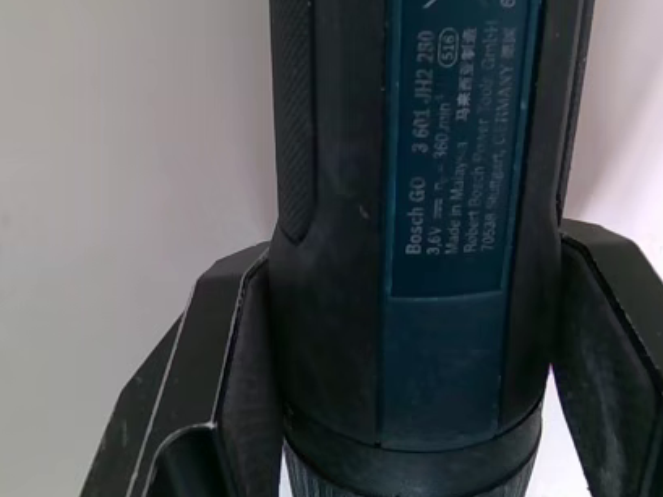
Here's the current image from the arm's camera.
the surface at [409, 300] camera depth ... 68 mm
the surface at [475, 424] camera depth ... 78 mm
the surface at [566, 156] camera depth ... 69 mm
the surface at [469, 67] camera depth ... 59 mm
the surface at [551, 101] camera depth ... 62 mm
